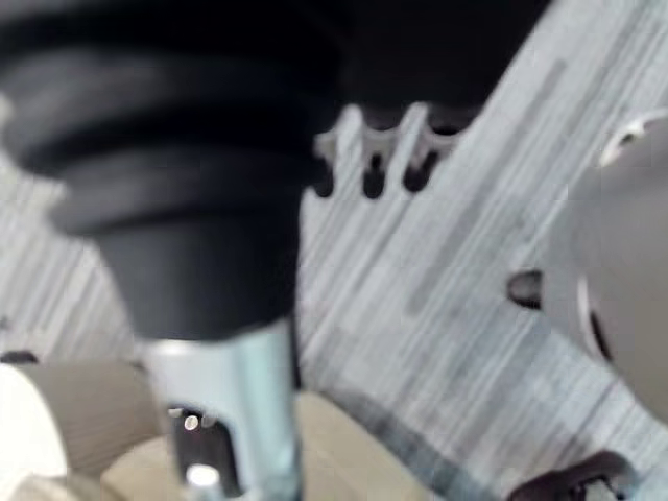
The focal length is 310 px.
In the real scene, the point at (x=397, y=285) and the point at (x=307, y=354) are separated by twenty-three centimetres, point to point.
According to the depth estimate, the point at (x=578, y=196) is sixteen centimetres from the camera.
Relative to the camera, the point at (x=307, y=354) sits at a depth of sixty-five centimetres.
